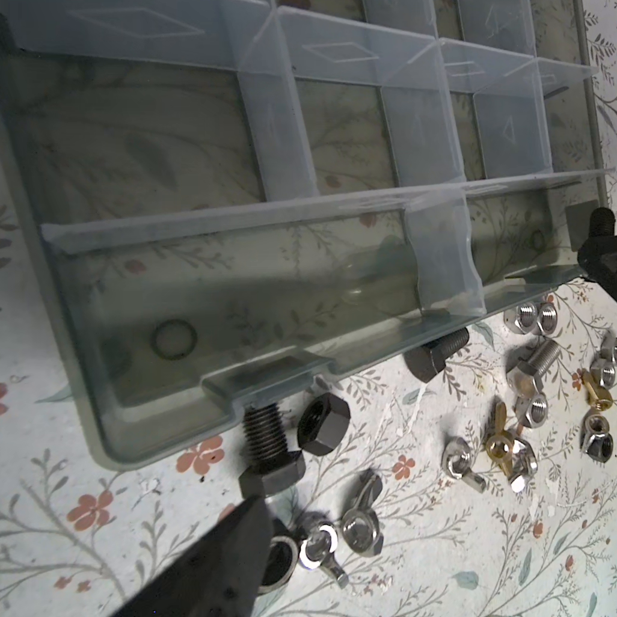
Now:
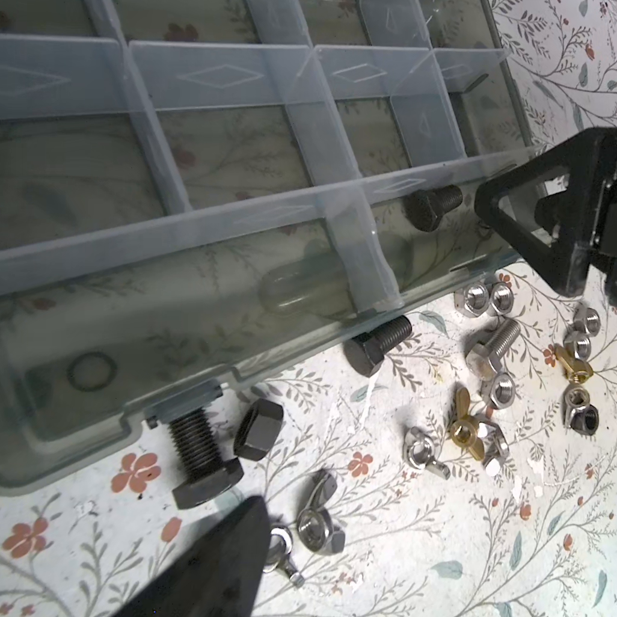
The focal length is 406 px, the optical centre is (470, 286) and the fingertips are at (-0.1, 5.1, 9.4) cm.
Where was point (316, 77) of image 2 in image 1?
[435, 71]
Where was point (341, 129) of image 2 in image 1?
[453, 130]
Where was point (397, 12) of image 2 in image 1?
[501, 12]
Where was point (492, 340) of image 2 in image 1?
[534, 359]
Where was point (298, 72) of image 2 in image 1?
[410, 59]
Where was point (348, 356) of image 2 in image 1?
[407, 358]
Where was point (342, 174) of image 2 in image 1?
[443, 174]
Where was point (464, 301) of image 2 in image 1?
[515, 317]
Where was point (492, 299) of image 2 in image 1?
[538, 318]
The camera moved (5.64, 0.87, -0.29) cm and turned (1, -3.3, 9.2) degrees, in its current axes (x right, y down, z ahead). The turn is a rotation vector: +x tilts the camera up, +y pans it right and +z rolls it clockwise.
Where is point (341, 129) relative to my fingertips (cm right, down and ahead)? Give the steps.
In image 1: (453, 130)
Lens distortion: small
Corrected for the turn = (453, 130) rotated by (-1, 3.3, -9.2) degrees = (452, 141)
Disparity in x = 452 - 341 = 111 px
Pixels from centre = 452 - 470 = -18 px
Depth = (focal length * move right - pixels from centre * move ahead) / disparity = (406 * 5.64 - (-18) * (-0.29)) / 111 = (2289.84 - 5.22) / 111 = 2284.62 / 111 = 20.6 cm
Right of the camera: about -6.5 cm
Down from the camera: about -7.4 cm
Offset = (right, down, depth) - fingertips = (-6.5, -7.4, 20.6) - (-0.1, 5.1, 9.4) = (-6.4, -12.5, 11.2) cm
Between the fingers? no
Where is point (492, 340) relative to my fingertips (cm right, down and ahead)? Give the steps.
In image 1: (534, 359)
Lens distortion: small
Corrected for the turn = (534, 359) rotated by (-1, 3.3, -9.2) degrees = (570, 354)
Disparity in x = 570 - 492 = 78 px
Pixels from centre = 570 - 470 = 100 px
Depth = (focal length * move right - pixels from centre * move ahead) / disparity = (406 * 5.64 - 100 * (-0.29)) / 78 = (2289.84 - (-29)) / 78 = 2318.84 / 78 = 29.7 cm
Right of the camera: about 1.6 cm
Down from the camera: about 3.7 cm
Offset = (right, down, depth) - fingertips = (1.6, 3.7, 29.7) - (-0.1, 5.1, 9.4) = (1.7, -1.4, 20.3) cm
Between the fingers? no
